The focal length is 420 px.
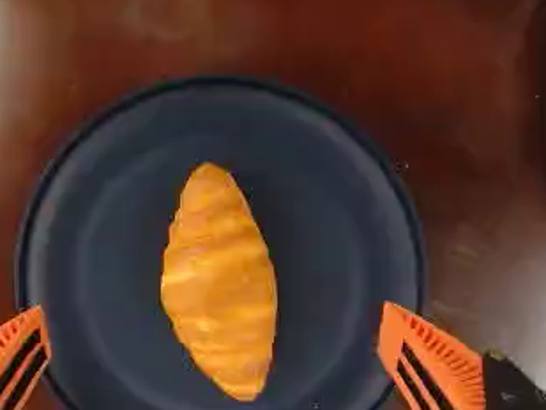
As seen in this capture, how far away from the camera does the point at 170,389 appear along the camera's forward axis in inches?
10.59

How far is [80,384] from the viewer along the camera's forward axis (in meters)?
0.258

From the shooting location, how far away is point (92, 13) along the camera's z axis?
265 millimetres

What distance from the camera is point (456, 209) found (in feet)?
0.925

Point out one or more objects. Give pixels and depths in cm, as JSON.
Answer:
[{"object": "croissant", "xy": [218, 285], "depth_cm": 22.6}]

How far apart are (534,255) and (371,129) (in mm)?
128

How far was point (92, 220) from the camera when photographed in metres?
0.261

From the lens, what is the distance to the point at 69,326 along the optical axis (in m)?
0.259

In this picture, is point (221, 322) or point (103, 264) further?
point (103, 264)

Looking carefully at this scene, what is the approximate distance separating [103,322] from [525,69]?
1.009 ft

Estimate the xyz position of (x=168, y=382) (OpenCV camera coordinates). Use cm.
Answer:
(-6.9, 11.9, 26.9)

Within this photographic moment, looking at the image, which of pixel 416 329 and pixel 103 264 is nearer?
pixel 416 329

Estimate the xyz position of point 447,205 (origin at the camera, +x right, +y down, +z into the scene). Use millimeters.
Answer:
(108, 1, 282)

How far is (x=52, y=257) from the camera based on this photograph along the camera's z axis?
0.837 feet

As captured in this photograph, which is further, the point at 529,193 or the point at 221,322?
the point at 529,193

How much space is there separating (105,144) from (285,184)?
116mm

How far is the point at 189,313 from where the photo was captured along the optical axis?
228mm

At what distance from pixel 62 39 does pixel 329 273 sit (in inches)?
8.99
